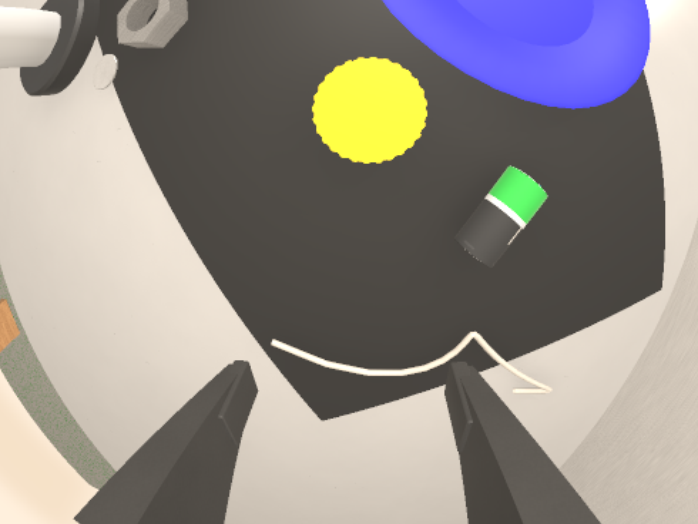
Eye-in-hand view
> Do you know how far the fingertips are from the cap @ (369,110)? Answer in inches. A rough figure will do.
4 inches
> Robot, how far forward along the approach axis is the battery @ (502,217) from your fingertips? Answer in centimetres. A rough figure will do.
6 centimetres
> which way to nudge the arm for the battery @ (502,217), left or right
right
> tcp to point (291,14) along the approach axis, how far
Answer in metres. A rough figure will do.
0.08 metres
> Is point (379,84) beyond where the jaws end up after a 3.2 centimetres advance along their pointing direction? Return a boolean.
true
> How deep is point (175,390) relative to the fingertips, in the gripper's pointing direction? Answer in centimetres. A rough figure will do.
9 centimetres
